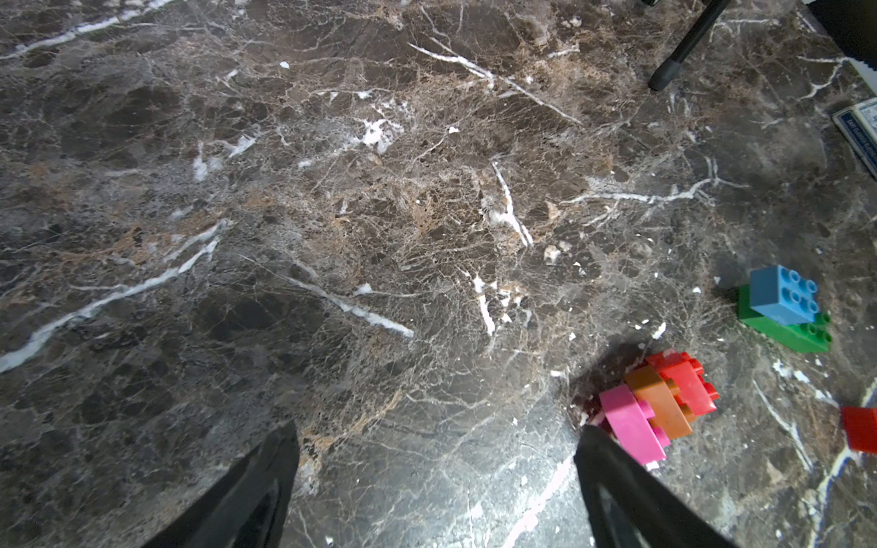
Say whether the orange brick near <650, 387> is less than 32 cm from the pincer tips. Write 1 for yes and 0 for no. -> 1
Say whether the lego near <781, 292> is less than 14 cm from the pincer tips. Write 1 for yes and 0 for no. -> 0
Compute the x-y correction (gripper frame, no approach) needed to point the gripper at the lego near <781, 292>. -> 26.3 cm right / 3.3 cm down
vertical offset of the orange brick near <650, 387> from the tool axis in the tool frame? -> 6.2 cm down
